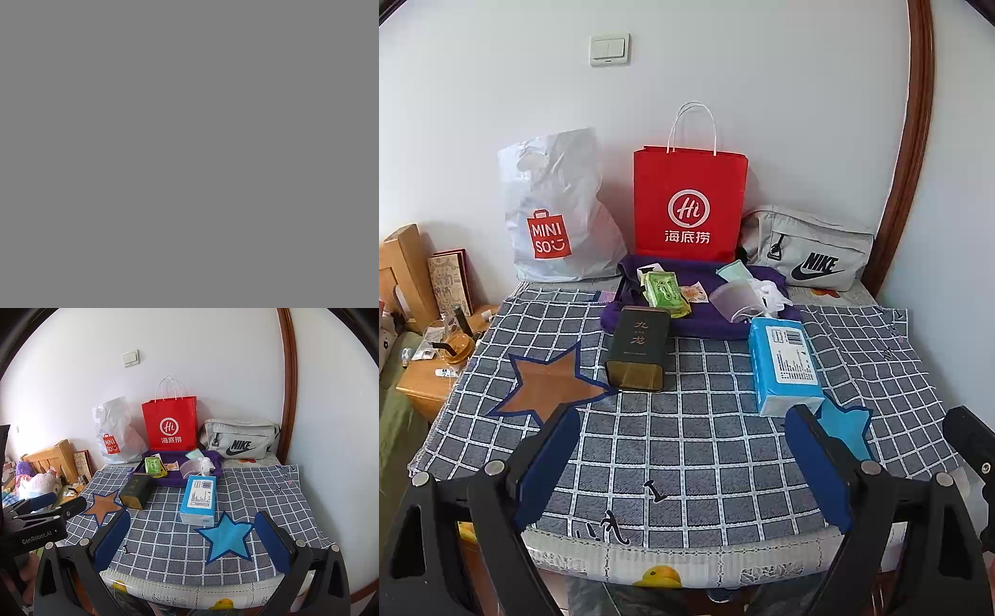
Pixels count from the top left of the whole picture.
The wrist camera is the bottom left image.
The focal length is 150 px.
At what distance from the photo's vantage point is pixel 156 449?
2.289 feet

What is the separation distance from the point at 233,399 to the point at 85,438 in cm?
96.7

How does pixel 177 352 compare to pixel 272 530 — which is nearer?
pixel 272 530

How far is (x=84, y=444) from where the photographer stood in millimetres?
823

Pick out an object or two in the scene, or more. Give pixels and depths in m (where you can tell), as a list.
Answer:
- green packet (154, 466): 0.539 m
- blue tissue pack (199, 499): 0.395 m
- clear tape roll (191, 467)
- dark tin box (136, 490): 0.429 m
- purple tray (172, 480): 0.508 m

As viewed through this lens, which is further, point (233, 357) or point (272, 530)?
point (233, 357)

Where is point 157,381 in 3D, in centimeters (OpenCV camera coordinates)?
(-17.2, -43.3, 61.0)

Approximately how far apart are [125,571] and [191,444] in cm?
56.2

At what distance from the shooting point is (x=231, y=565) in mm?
278

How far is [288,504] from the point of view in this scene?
0.405m

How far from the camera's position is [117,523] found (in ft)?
0.286

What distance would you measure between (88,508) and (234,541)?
0.516 meters

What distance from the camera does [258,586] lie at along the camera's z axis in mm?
226

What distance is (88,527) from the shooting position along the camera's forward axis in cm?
36.8

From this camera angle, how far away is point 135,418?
0.721 m

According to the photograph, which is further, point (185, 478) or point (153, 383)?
point (153, 383)

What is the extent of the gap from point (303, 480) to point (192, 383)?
713 mm

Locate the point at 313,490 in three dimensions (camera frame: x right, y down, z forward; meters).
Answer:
(0.534, 0.096, 0.478)
